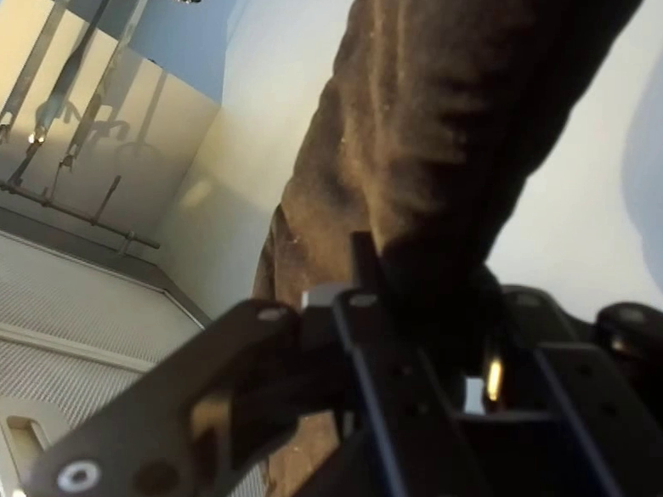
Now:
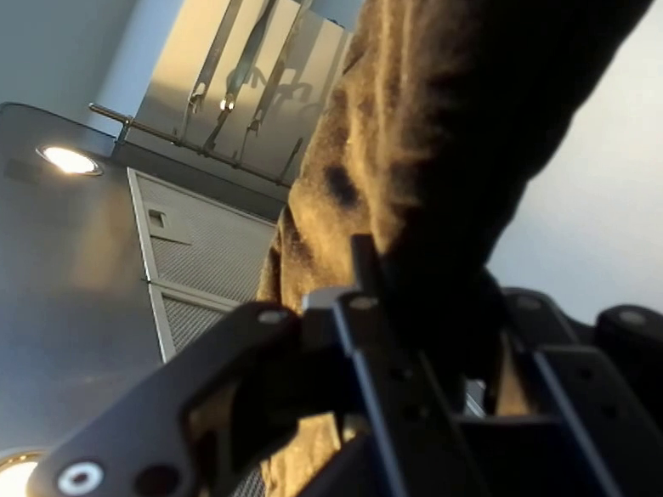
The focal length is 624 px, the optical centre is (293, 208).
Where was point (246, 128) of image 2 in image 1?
[59, 164]
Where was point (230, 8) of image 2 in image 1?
[42, 37]
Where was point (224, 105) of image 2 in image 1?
[33, 138]
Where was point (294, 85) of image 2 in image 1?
[111, 122]
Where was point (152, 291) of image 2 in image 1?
out of view
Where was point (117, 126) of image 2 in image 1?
out of view
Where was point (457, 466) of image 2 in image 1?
on the gripper
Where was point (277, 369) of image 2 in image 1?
on the gripper
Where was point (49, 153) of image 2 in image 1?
out of view
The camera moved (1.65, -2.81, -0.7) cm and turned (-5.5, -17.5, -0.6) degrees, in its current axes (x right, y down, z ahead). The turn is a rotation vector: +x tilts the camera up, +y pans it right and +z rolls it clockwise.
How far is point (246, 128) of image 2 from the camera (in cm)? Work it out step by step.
In image 1: (59, 164)
Lens distortion: small
Corrected for the turn = (59, 164) rotated by (5.5, 17.5, 0.6) degrees = (259, 106)
Shift in y = 106 - 128 = -22 px
Pixels from centre = 106 - 208 = -102 px
Depth = (focal length * move down - pixels from centre * move ahead) / shift = (624 * (-2.81) - (-102) * (-0.7)) / (-22) = (-1753.44 - 71.4) / (-22) = -1824.84 / (-22) = 82.9 cm
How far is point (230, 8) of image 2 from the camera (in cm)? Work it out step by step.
In image 1: (42, 37)
Lens distortion: small
Corrected for the turn = (42, 37) rotated by (5.5, 17.5, 0.6) degrees = (243, -17)
Shift in y = -17 - 8 = -25 px
Pixels from centre = -17 - 208 = -225 px
Depth = (focal length * move down - pixels from centre * move ahead) / shift = (624 * (-2.81) - (-225) * (-0.7)) / (-25) = (-1753.44 - 157.5) / (-25) = -1910.94 / (-25) = 76.4 cm
